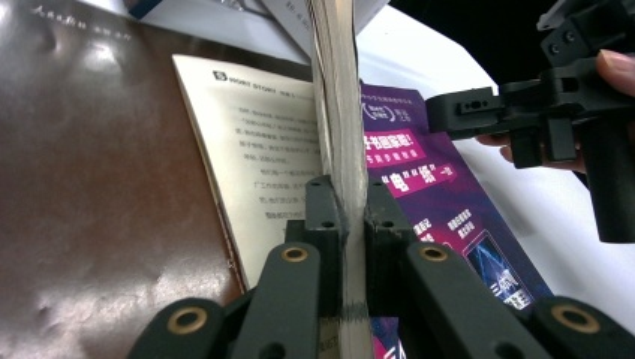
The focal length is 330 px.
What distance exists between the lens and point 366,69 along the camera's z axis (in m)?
0.28

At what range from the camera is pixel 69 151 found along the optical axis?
0.326 feet

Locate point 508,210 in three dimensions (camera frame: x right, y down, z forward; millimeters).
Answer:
(163, 26, 272)

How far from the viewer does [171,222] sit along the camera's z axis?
104 mm

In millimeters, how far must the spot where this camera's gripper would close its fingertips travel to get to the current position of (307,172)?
42

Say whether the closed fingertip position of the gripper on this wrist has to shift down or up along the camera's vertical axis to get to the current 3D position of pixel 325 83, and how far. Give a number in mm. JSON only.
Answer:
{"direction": "up", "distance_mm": 36}

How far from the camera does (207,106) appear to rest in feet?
0.47

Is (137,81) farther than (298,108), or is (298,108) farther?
(298,108)

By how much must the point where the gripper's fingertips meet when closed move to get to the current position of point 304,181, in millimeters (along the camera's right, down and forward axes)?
(-15, -6, 31)

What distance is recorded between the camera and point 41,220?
0.09 metres

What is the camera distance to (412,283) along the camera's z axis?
0.209ft

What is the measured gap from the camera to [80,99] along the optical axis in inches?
4.40

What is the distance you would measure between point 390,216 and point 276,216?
0.06 meters

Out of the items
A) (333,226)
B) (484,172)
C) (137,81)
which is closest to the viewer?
(333,226)

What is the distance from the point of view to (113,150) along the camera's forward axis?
0.11 metres

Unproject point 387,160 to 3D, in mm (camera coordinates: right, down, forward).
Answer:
(40, -10, 181)

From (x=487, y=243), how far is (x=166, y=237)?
17.5 centimetres

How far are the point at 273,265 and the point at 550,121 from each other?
0.680 ft

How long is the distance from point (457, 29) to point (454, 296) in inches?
58.22

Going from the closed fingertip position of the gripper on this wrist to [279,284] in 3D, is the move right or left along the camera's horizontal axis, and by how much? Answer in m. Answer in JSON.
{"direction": "left", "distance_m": 0.017}

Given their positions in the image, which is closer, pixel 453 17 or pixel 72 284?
pixel 72 284

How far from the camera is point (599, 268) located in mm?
314

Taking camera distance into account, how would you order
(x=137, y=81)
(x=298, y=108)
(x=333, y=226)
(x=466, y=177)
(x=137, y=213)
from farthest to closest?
1. (x=466, y=177)
2. (x=298, y=108)
3. (x=137, y=81)
4. (x=137, y=213)
5. (x=333, y=226)

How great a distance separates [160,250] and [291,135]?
86mm

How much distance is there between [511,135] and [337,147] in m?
0.20

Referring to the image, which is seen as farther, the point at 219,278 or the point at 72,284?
the point at 219,278

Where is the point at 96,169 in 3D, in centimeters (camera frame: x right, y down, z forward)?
(-6.9, -0.3, 10.1)
